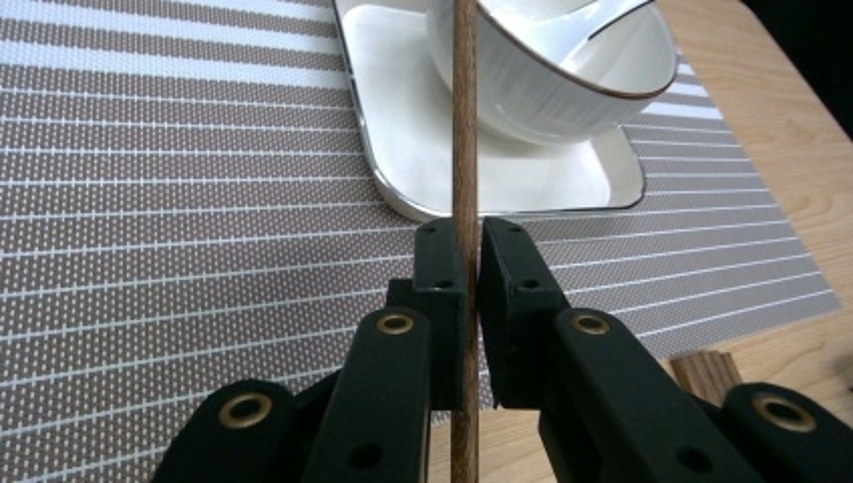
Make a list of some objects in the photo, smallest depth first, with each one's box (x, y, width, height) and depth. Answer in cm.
- striped woven placemat: [0, 0, 837, 481]; 15.5 cm
- white bowl: [426, 0, 252, 145]; 15.6 cm
- brown wooden block: [670, 350, 72, 57]; 20.1 cm
- white rectangular tray: [334, 0, 310, 221]; 21.1 cm

